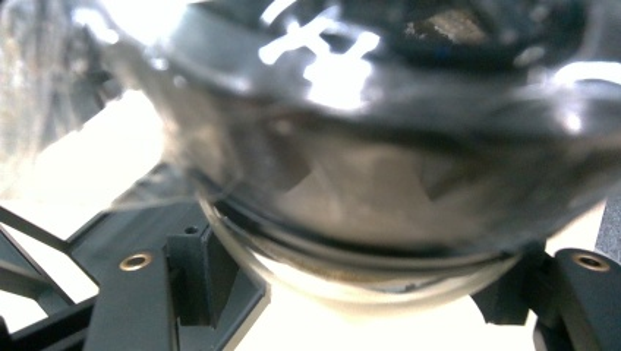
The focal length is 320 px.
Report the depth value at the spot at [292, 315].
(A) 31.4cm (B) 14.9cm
A

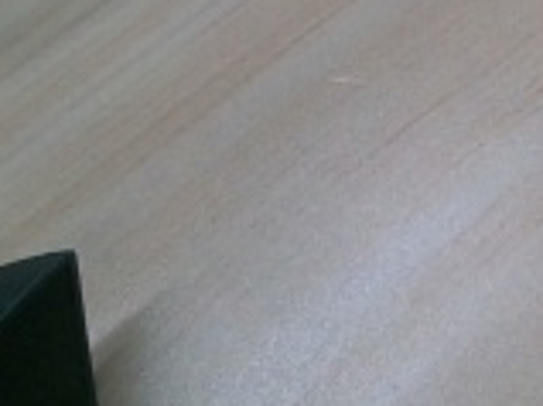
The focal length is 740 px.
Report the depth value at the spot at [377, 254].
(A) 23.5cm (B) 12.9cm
B

